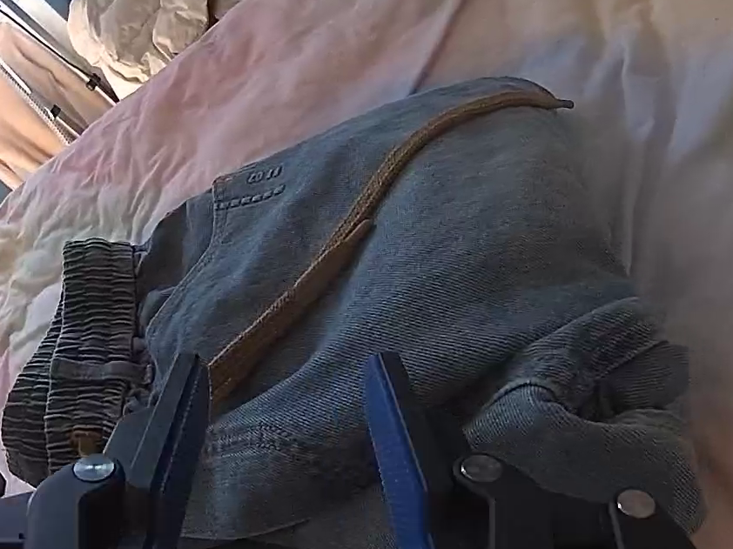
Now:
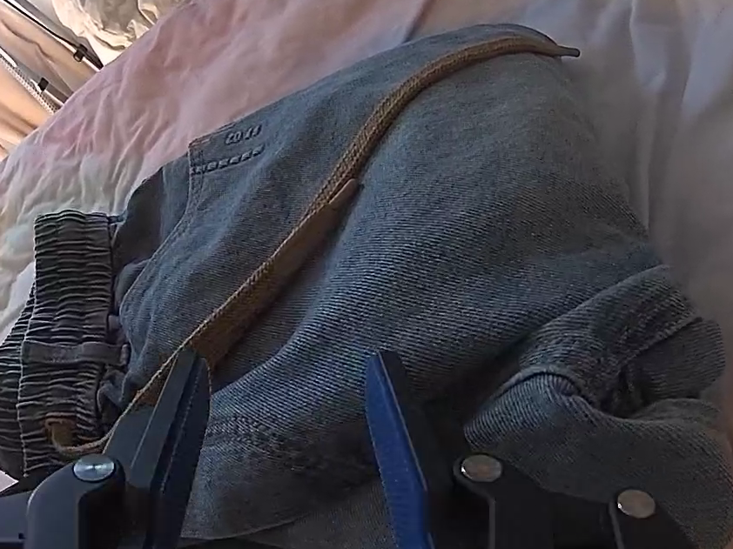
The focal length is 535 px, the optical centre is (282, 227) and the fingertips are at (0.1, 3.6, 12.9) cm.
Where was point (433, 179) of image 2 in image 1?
[438, 221]
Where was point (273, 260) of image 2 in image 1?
[294, 290]
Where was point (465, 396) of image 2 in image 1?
[462, 405]
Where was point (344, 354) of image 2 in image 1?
[359, 370]
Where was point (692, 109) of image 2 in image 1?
[676, 155]
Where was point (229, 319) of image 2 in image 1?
[253, 341]
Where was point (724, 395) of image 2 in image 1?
[692, 408]
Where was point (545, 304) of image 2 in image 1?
[530, 328]
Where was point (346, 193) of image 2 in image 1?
[361, 232]
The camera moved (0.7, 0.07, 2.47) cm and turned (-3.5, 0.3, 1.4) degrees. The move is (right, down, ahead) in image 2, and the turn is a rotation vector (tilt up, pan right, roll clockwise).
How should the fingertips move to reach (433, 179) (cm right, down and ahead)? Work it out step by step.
Match in image 1: (438, 221)
Lens distortion: small
Corrected for the turn = (438, 221) rotated by (3.5, -0.3, -1.4) degrees = (435, 185)
Disparity in y = 185 - 179 = 6 px, too small to triangulate
Depth ≈ 16.2 cm
Right of the camera = (x - centre x) * depth / focal length = (433 - 282) * 16.2 / 535 = 4.6 cm
Down from the camera = (y - centre y) * depth / focal length = (179 - 227) * 16.2 / 535 = -1.5 cm
Offset = (right, down, depth) - fingertips = (4.6, -1.5, 16.2) - (0.1, 3.6, 12.9) = (4.5, -5.1, 3.3) cm
Would the fingertips close on that exact spot? no
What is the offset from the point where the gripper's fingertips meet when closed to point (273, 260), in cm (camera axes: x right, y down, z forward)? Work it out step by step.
Match in image 1: (294, 290)
Lens distortion: small
Corrected for the turn = (294, 290) rotated by (3.5, -0.3, -1.4) degrees = (292, 257)
Disparity in x = 292 - 273 = 19 px
Pixels from centre = 292 - 282 = 10 px
Depth = (focal length * move right - pixels from centre * move ahead) / disparity = (535 * 0.7 - 10 * 2.47) / 19 = (374.5 - 24.7) / 19 = 349.8 / 19 = 18.4 cm
Right of the camera = (x - centre x) * depth / focal length = (273 - 282) * 18.4 / 535 = -0.3 cm
Down from the camera = (y - centre y) * depth / focal length = (260 - 227) * 18.4 / 535 = 1.1 cm
Offset = (right, down, depth) - fingertips = (-0.3, 1.1, 18.4) - (0.1, 3.6, 12.9) = (-0.4, -2.5, 5.5) cm
Would the fingertips close on that exact spot? no
